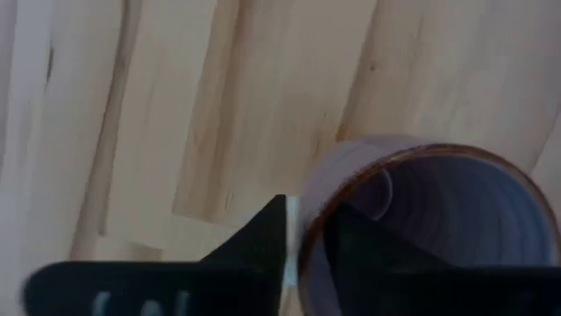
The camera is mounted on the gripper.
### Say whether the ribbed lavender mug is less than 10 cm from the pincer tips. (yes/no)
Yes

